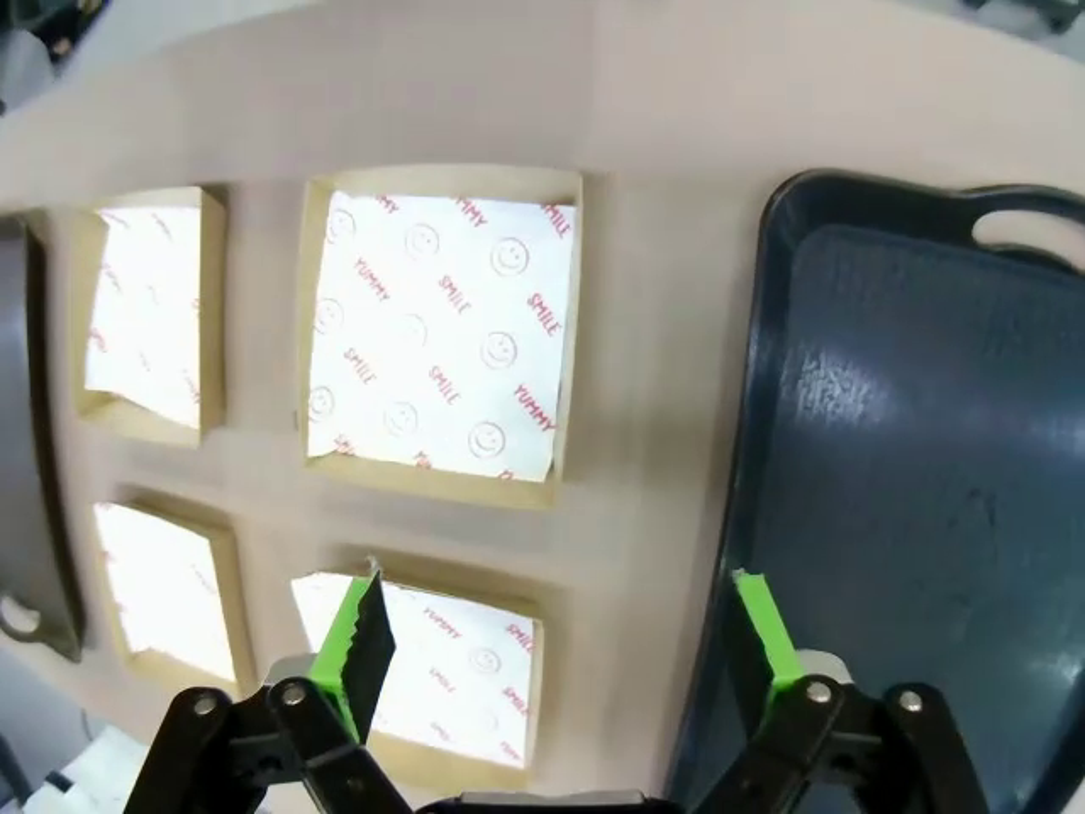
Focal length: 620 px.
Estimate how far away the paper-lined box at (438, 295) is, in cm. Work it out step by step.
Actual size: about 15.9 cm
Endpoints: (431, 496), (443, 167)
Apparent size = sqrt((443 - 431)^2 + (496 - 167)^2) = 329 px
Depth = focal length * actual size / apparent size = 620 * 15.9 / 329 = 30.0 cm
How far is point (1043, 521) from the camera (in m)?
0.236
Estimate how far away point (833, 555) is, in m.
0.264
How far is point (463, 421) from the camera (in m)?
0.292
